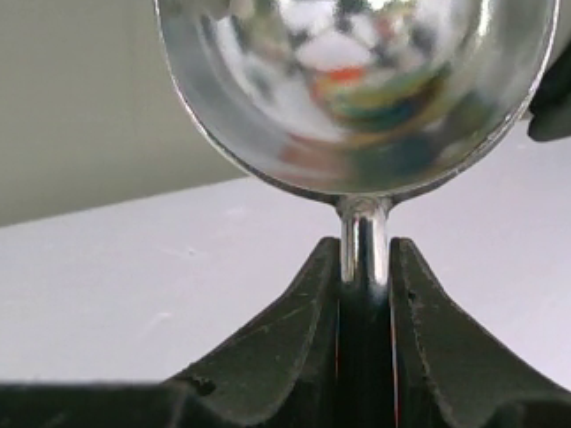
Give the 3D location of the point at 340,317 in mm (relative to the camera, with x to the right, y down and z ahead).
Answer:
(8, 15, 104)

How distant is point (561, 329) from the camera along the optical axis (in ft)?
1.761

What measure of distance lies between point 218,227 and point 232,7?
1.359ft

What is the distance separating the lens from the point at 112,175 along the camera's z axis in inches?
17.97

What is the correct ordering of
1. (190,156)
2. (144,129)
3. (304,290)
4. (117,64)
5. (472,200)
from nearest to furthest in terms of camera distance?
(304,290)
(117,64)
(144,129)
(190,156)
(472,200)

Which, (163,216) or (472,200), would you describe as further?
(472,200)

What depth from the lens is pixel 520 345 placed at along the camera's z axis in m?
0.527

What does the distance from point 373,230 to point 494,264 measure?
0.465 m

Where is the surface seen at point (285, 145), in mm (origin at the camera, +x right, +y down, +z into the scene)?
(0, -12, 119)

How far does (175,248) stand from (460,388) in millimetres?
458

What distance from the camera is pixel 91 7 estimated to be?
309mm

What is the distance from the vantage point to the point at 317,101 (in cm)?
12.0

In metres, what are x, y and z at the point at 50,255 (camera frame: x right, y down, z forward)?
(-0.158, 0.027, 0.503)

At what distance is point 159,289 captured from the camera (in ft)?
1.660

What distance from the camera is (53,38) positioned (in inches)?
12.60

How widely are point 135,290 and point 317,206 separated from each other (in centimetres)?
14.5

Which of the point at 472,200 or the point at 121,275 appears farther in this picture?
the point at 472,200

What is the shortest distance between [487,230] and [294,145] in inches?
18.53

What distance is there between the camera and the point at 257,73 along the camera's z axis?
12.0cm

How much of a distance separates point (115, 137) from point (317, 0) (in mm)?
313

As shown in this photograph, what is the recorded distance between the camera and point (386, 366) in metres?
0.097

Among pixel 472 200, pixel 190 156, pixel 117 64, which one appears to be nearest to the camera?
pixel 117 64

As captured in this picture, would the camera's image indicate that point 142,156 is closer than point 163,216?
Yes
